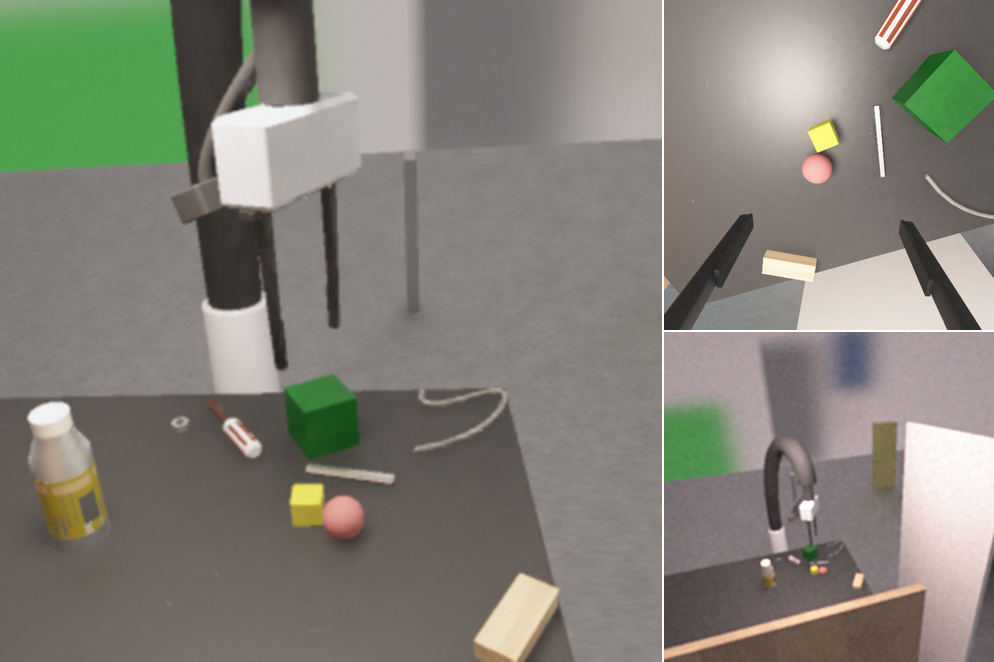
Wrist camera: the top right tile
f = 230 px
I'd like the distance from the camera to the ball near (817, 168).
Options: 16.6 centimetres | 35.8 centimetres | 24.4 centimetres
24.4 centimetres
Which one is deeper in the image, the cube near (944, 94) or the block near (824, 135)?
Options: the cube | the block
the block
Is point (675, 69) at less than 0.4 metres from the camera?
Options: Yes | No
Yes
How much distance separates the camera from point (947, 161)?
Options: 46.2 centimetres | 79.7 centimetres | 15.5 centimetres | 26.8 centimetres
26.8 centimetres
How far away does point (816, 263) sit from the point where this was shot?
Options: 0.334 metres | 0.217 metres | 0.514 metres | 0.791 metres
0.334 metres
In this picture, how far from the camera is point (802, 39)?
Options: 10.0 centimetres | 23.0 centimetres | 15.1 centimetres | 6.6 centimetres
23.0 centimetres
